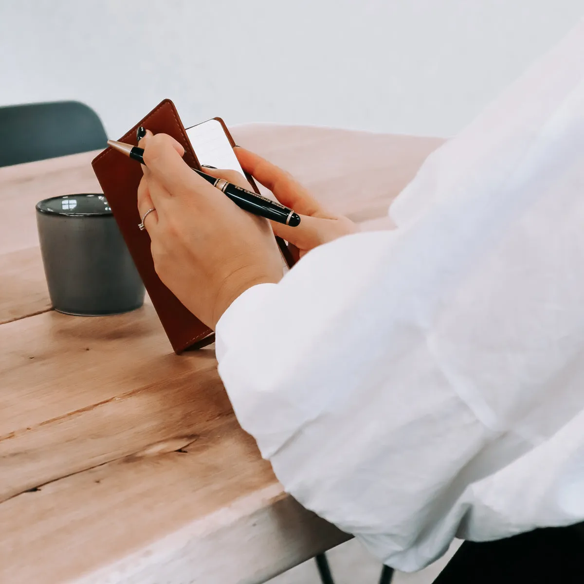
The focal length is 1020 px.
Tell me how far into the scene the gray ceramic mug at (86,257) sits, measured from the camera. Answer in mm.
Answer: 729
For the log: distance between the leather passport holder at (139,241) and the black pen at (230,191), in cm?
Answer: 8.0
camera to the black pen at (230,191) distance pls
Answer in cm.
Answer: 66.9
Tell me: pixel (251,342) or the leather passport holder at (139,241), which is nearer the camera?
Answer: pixel (251,342)
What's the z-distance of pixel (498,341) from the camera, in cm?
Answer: 51.0
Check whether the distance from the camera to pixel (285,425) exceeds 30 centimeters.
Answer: Yes
